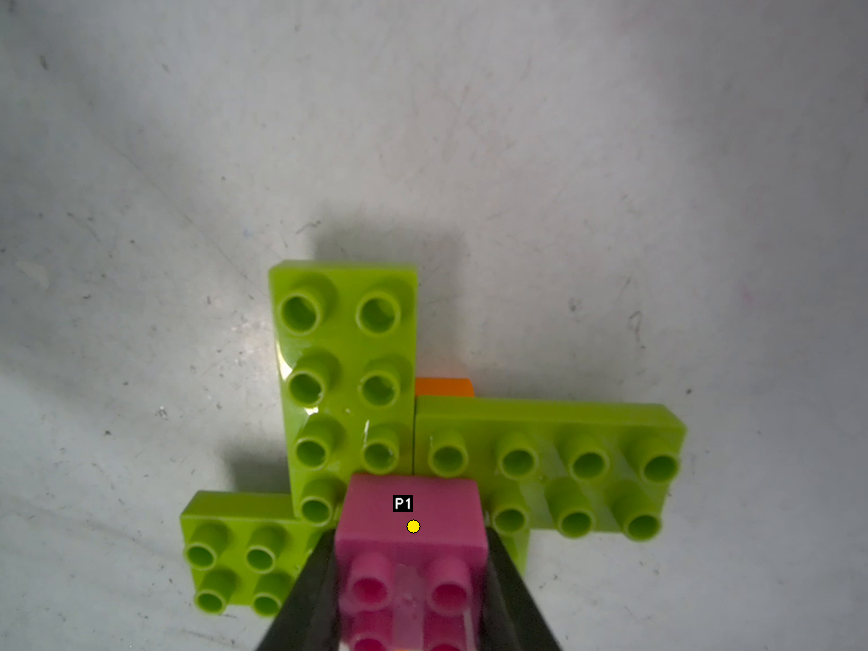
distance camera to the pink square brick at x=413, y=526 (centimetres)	7.8
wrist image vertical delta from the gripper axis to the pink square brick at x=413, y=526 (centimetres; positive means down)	-2.0
